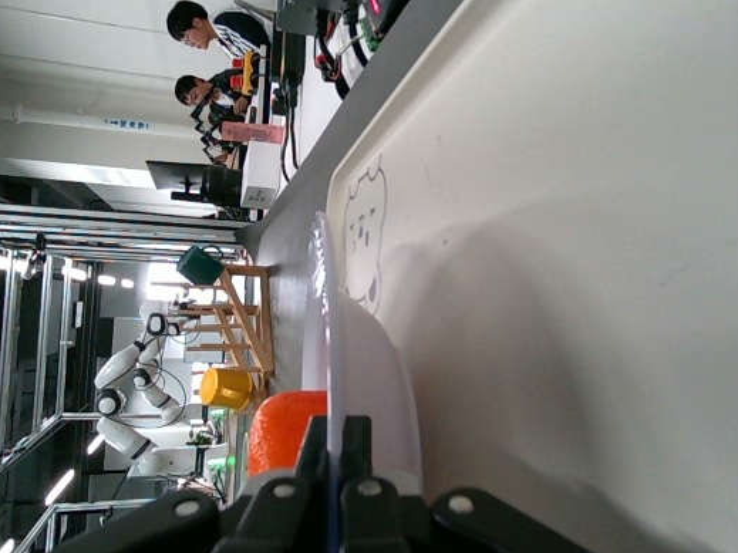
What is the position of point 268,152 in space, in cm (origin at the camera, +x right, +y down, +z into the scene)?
(-19.9, -24.4, 107.9)

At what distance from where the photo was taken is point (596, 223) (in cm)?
14.1

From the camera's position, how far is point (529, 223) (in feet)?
0.565

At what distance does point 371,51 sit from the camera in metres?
0.389

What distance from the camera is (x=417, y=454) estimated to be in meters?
0.165

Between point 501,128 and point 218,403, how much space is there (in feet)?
2.820

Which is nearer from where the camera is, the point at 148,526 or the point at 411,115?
the point at 148,526

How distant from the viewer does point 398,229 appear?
11.67 inches

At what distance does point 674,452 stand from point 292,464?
0.125 metres

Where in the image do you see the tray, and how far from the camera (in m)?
[590, 203], 0.144 m

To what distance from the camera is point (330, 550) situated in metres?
0.126

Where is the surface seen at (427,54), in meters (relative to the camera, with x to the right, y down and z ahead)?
(0.025, -0.095, 0.232)

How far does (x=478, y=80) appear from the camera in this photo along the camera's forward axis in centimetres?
20.9

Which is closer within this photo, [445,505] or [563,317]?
[445,505]

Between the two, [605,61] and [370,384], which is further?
[370,384]

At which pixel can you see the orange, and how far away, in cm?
[279,434], 20.4 cm

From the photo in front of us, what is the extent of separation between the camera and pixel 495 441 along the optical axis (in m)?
0.185

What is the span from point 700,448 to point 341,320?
0.368 ft

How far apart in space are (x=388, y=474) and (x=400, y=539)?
0.126 ft
